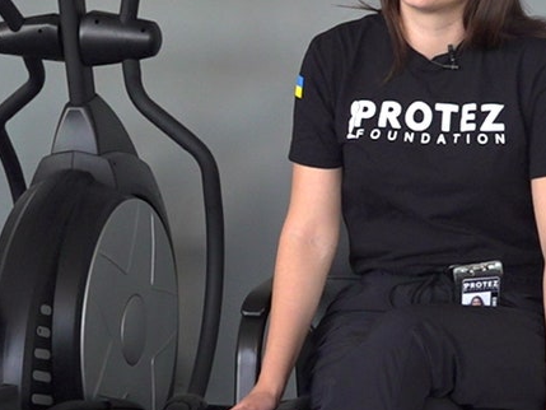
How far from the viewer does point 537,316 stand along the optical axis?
226 cm

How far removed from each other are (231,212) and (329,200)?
1.60m

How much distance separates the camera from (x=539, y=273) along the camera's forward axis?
2343 mm

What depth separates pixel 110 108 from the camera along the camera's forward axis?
139 inches

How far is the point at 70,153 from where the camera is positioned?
135 inches

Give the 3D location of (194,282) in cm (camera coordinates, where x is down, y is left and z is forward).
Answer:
(19, 20, 402)

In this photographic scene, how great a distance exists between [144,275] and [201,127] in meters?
0.60

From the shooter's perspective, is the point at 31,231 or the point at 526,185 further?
the point at 31,231

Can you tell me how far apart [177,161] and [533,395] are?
1.99m

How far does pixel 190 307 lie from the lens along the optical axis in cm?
402

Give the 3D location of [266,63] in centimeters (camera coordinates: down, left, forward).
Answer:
(-34, 2, 393)

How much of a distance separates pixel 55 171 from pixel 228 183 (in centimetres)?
67

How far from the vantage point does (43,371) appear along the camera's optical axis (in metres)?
3.17

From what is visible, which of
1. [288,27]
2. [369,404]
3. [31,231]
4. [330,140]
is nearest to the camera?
[369,404]

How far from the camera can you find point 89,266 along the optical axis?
3.23 meters

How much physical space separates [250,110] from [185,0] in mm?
314

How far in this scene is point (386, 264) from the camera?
92.6 inches

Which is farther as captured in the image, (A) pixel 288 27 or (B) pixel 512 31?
(A) pixel 288 27

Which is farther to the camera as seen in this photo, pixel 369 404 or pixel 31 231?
pixel 31 231

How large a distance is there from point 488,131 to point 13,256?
1219mm

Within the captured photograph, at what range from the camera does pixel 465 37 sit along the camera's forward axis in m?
2.34

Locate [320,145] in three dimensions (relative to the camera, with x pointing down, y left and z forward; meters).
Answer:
(-0.09, -0.07, 2.37)

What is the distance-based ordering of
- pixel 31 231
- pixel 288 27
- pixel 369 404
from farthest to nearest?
pixel 288 27 → pixel 31 231 → pixel 369 404
